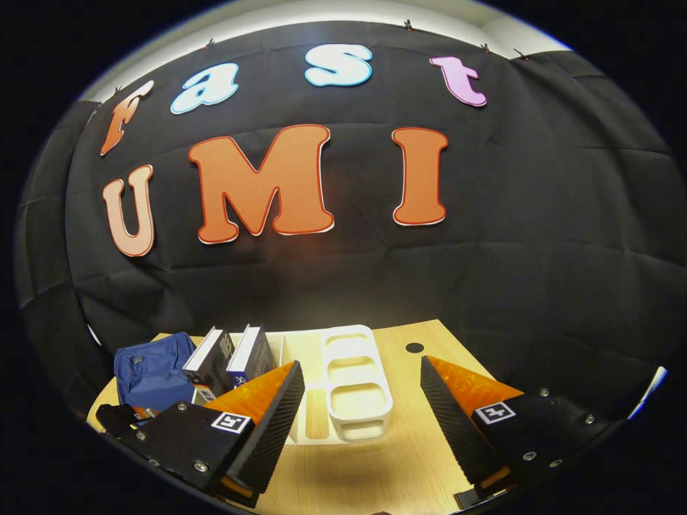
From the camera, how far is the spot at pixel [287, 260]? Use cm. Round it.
About 61 centimetres.
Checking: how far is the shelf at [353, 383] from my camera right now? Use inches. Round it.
Around 13 inches.
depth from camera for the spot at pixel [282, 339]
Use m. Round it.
Approximately 0.46 metres.
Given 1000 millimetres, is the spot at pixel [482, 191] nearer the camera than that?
Yep.
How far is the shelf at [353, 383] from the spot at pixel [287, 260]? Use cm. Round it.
I get 40 centimetres.
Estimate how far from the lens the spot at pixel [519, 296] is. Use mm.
713 millimetres, roughly.
